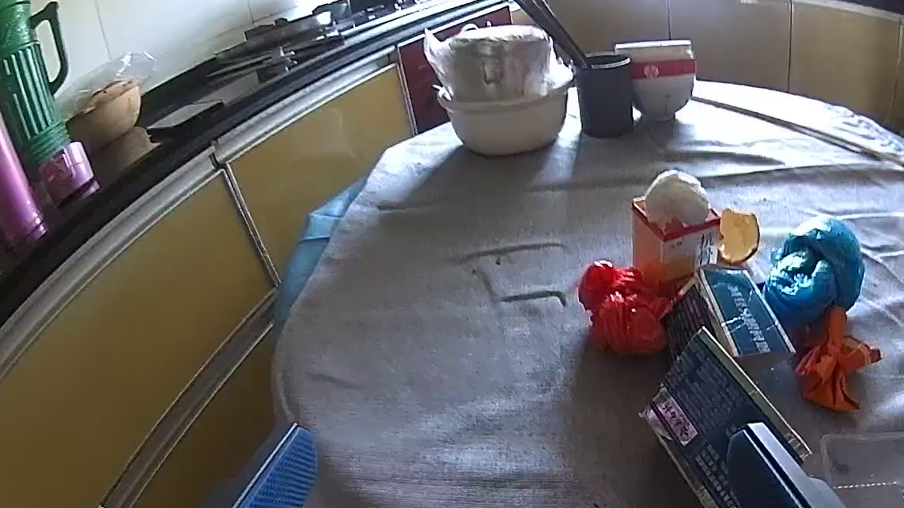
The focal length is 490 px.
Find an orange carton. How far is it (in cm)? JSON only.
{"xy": [667, 257], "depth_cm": 31.5}
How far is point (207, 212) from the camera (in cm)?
49.4
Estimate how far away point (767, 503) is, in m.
0.084
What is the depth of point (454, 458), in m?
0.283
